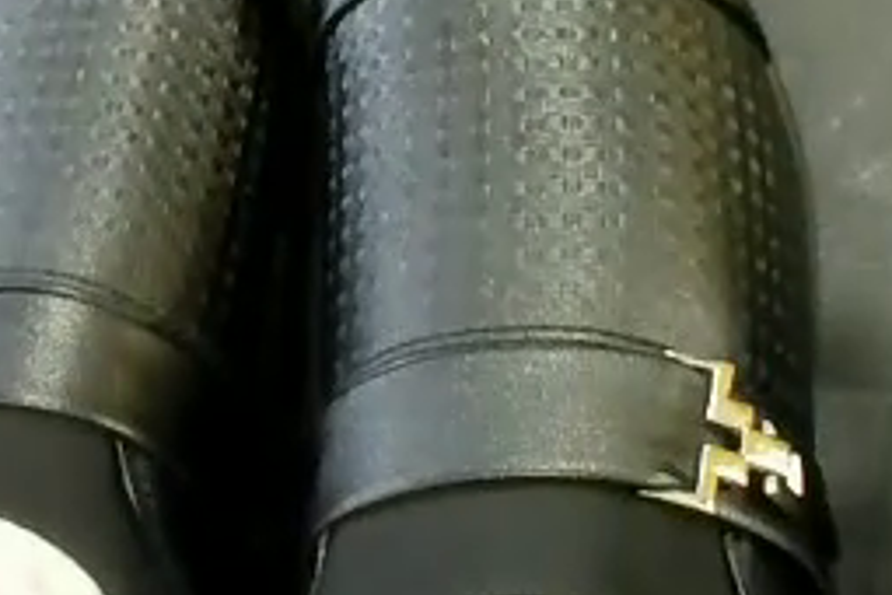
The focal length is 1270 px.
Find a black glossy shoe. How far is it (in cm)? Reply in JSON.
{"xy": [571, 239], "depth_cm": 17.5}
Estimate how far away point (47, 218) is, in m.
0.210
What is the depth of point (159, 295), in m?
0.209
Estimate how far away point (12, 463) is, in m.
0.192
